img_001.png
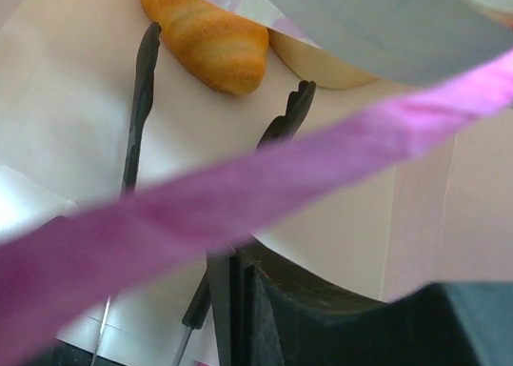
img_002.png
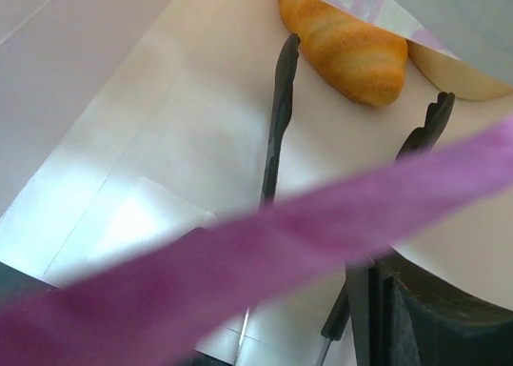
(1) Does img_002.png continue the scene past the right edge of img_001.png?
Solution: no
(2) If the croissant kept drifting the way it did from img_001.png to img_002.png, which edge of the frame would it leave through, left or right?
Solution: right
